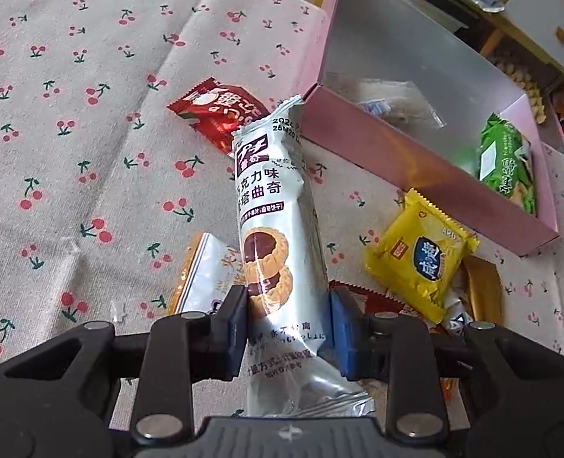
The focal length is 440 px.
> What's the distance from my viewpoint to the surface at (x=341, y=146) (cm)?
29.4 cm
> closer to camera: the surface at (x=110, y=276) or the surface at (x=201, y=324)?
the surface at (x=201, y=324)
> How far away from the viewer does the surface at (x=128, y=280) sit (cm)?
20.7 cm
> Is the separation between the surface at (x=155, y=180) and the camera under 50 cm?
yes
> depth of the surface at (x=229, y=352)
In cm, please.
10.3 cm
> Estimate the real-world distance between the surface at (x=229, y=352) and the surface at (x=128, y=280). In cm, please.
12.1 cm
> How far does the surface at (x=217, y=134) lie from the point of view of this shot (cm)?
25.6 cm
